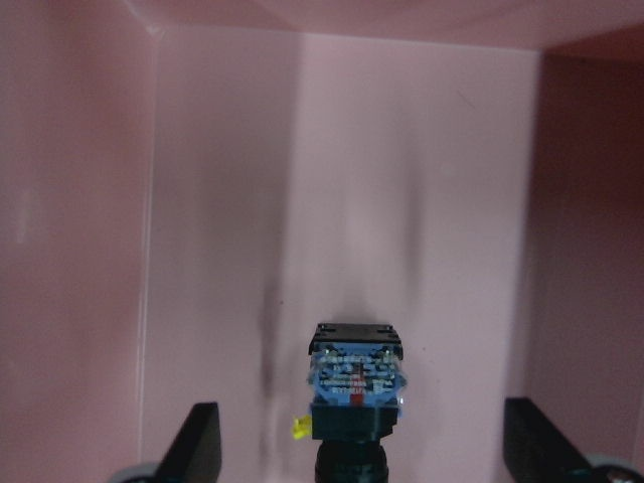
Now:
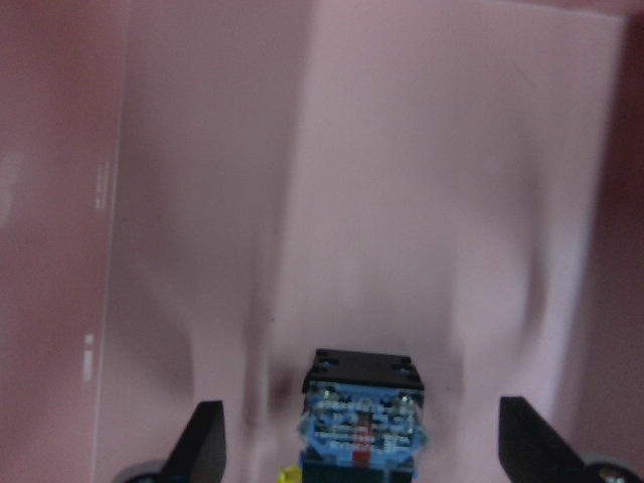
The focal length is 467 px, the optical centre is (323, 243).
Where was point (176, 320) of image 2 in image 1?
[204, 307]
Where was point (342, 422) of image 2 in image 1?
[340, 372]
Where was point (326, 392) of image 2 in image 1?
[327, 351]
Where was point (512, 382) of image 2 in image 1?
[474, 341]
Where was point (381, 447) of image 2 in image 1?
[371, 389]
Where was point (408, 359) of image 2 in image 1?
[389, 326]
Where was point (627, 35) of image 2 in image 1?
[542, 65]
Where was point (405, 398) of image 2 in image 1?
[387, 352]
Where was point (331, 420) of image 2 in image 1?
[332, 371]
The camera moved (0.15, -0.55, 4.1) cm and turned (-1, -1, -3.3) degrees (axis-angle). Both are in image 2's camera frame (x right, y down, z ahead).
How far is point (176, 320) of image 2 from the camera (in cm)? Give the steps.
Same point in image 1: (204, 307)
Lens distortion: small
Corrected for the turn = (204, 307) rotated by (1, 1, 3.3) degrees = (210, 292)
Disparity in x = 210 − 176 = 34 px
Pixels from centre = 210 − 323 = -113 px
Depth = (focal length × move right − pixels from centre × move ahead) ÷ disparity = (467 × 0.15 − (-113) × 4.1) ÷ 34 = (70.05 − (-463.3)) ÷ 34 = 533.35 ÷ 34 = 15.7 cm
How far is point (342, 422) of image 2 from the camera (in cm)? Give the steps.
Same point in image 1: (340, 372)
Lens distortion: small
Corrected for the turn = (340, 372) rotated by (1, 1, 3.3) degrees = (341, 364)
Disparity in y = 364 − 422 = -58 px
Pixels from centre = 364 − 243 = 121 px
Depth = (focal length × move down − pixels from centre × move ahead) ÷ disparity = (467 × (-0.55) − 121 × 4.1) ÷ (-58) = (-256.85 − 496.1) ÷ (-58) = -752.95 ÷ (-58) = 13.0 cm
